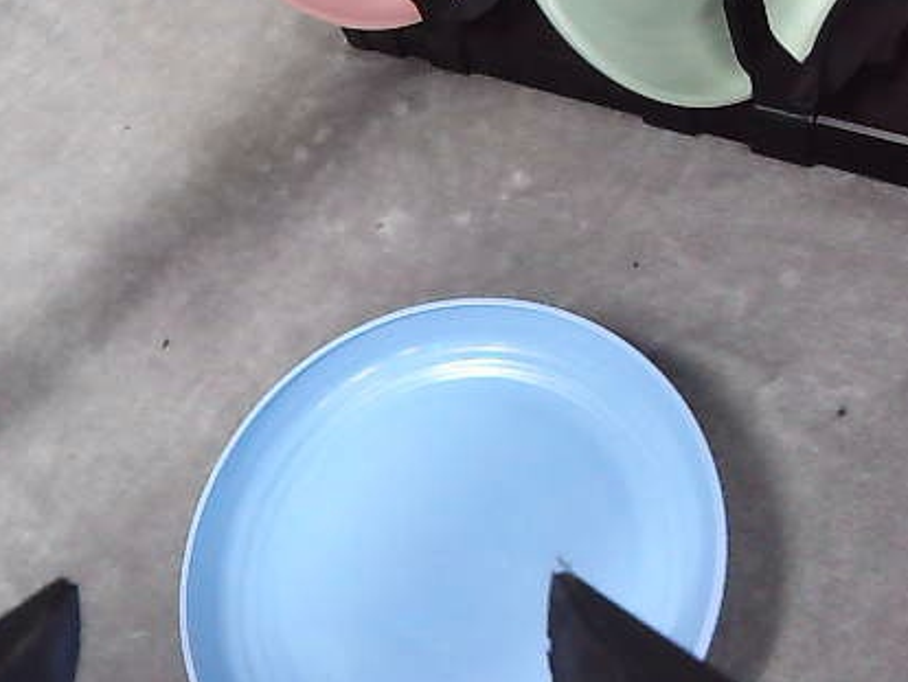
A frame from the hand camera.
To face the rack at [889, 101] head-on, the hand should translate 0.206 m right and 0.034 m up.
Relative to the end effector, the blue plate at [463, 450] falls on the right.
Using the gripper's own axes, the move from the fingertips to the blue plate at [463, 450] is 0.058 m right, 0.092 m down and 0.235 m forward.
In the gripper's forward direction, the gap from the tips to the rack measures 0.260 m.
